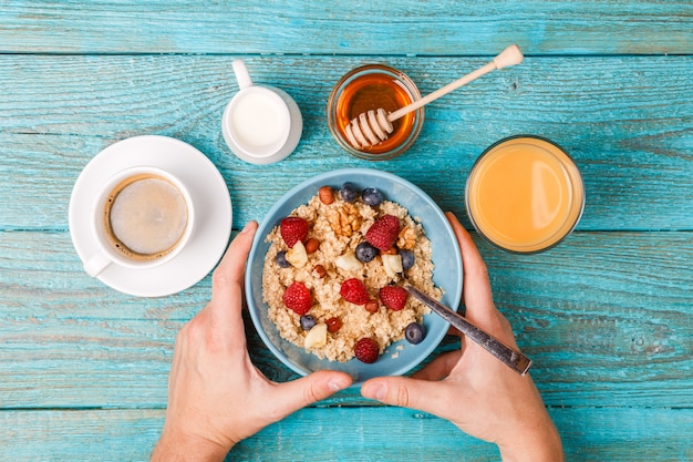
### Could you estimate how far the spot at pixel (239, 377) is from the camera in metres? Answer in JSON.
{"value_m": 0.688}

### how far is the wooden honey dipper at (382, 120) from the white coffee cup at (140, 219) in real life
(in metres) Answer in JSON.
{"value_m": 0.210}

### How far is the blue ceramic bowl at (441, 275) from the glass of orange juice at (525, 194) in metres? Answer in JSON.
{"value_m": 0.091}

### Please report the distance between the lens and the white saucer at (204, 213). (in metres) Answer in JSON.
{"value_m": 0.714}

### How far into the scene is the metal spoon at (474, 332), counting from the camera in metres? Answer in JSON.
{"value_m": 0.644}

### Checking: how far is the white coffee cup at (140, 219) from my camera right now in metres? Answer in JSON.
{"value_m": 0.712}

